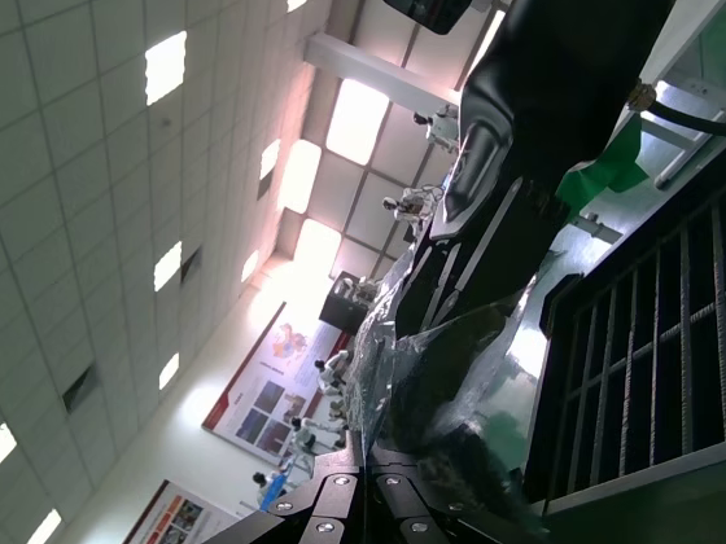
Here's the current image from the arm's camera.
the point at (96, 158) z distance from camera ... 13.5 ft
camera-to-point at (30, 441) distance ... 16.8 ft
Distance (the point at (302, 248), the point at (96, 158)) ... 19.8 ft
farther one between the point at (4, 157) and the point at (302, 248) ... The point at (302, 248)
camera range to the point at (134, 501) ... 24.3 ft
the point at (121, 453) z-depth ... 24.9 ft
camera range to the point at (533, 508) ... 1.7 ft
